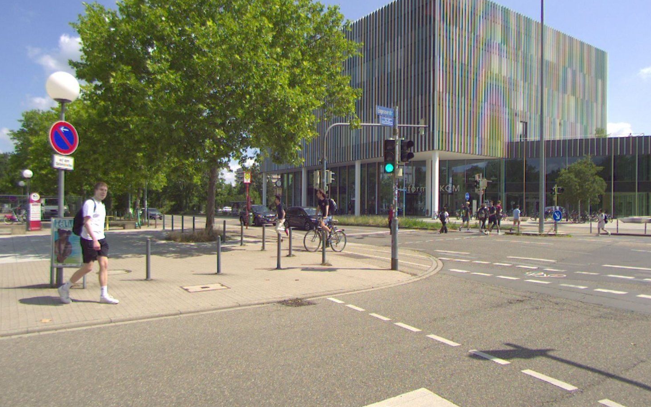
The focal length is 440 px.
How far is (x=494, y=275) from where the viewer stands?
9.88m

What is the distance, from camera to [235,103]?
14.2 m

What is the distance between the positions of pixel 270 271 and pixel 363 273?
207cm

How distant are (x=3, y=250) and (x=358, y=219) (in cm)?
2534

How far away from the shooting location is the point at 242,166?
23992mm

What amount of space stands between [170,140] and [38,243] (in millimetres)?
6170

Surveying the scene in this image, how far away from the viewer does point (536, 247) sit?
1613cm

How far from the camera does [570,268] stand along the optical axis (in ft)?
36.1

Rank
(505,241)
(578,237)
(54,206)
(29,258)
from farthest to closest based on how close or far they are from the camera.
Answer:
(54,206) > (578,237) > (505,241) > (29,258)

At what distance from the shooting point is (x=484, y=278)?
952 centimetres

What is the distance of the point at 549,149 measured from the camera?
2389 inches

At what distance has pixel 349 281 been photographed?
9.06 meters

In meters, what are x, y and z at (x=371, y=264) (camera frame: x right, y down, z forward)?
(1.15, 1.49, 11.26)

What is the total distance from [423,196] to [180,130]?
54.6 m

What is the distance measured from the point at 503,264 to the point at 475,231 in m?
12.6

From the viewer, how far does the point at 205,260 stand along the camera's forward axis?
37.3ft

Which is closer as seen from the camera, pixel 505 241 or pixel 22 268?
pixel 22 268

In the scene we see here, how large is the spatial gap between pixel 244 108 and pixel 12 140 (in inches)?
2328

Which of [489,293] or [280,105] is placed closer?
[489,293]

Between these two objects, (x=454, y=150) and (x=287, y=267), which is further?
(x=454, y=150)

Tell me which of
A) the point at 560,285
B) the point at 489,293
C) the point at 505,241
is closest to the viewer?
the point at 489,293

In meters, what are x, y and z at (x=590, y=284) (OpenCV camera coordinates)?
(5.05, 1.49, 8.68)

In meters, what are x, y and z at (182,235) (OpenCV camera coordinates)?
(-5.75, 1.21, 17.39)
